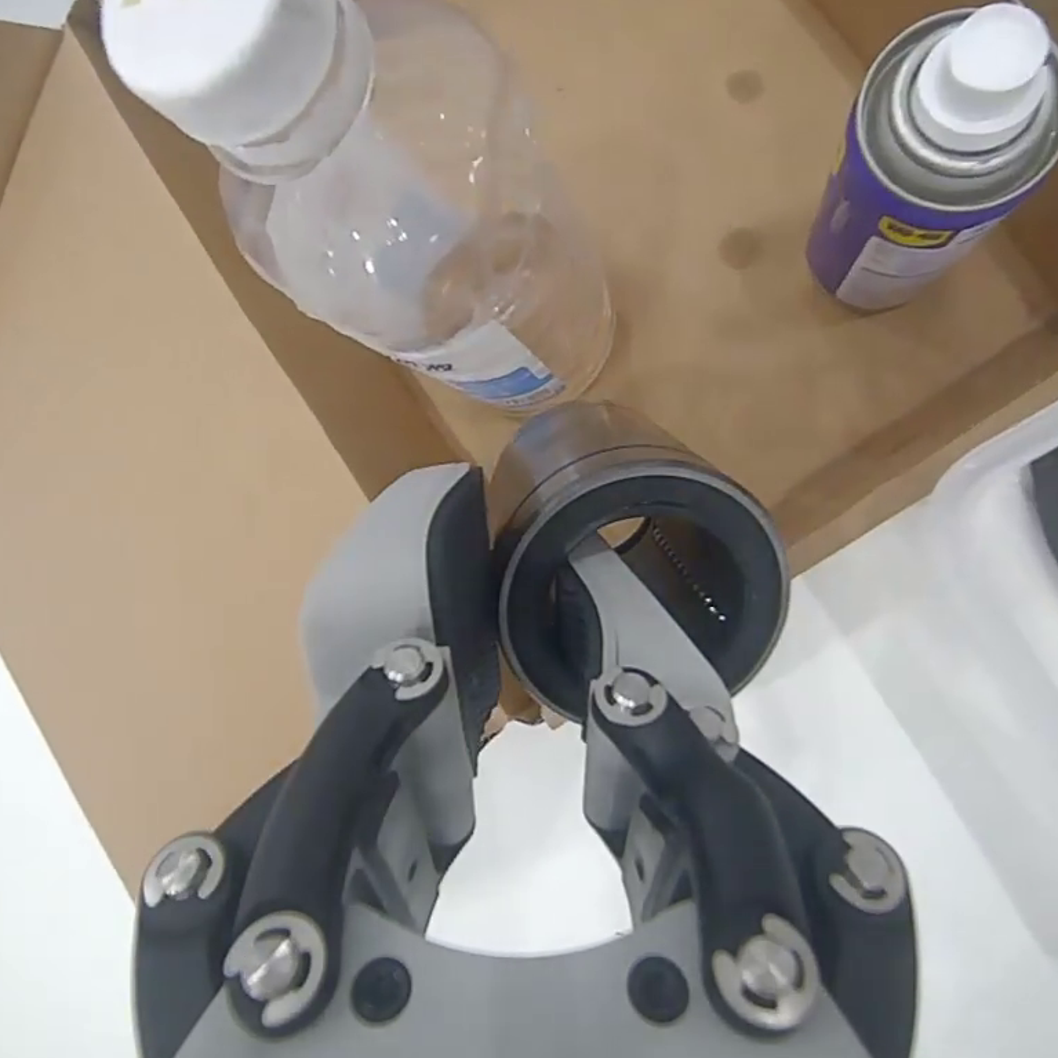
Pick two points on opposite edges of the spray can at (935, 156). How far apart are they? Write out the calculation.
Actual span ≈ 4.2 cm
Endpoints: (864, 80), (997, 222)
Span in the image = √((997 - 864)² + (222 - 80)²) = 195 px
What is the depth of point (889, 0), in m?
0.188
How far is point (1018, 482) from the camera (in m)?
0.212
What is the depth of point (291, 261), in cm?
12.2
